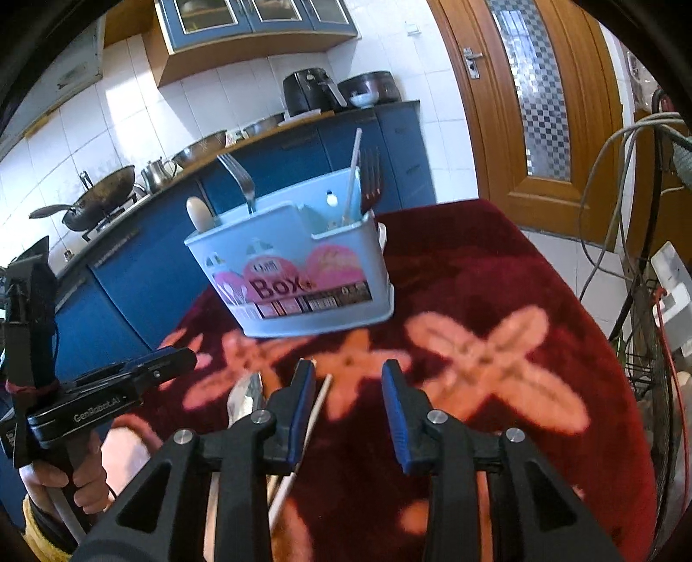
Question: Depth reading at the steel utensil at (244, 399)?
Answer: Approx. 21.7 cm

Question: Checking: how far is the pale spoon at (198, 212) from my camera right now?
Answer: Approx. 26.0 cm

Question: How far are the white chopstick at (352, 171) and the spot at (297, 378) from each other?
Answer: Approx. 18.7 cm

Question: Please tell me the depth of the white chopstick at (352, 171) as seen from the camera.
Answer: Approx. 21.7 cm

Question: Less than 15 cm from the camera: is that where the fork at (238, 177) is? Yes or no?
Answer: No

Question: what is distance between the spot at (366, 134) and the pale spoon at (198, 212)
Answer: Approx. 98.1 cm

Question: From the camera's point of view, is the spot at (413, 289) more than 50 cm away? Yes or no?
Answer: No

